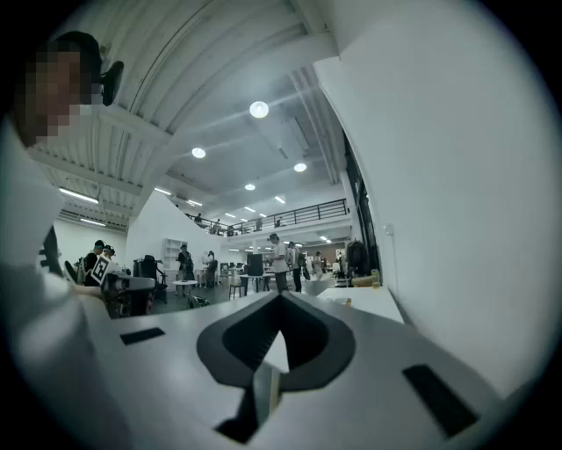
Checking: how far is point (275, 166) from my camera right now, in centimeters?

About 624.1 cm.

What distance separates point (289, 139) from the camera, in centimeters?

About 471.3 cm.

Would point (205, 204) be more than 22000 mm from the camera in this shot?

No.

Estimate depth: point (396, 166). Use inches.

About 22.6 in.

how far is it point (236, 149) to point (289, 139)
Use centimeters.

About 230.2 cm.

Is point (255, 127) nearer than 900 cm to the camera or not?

Yes.

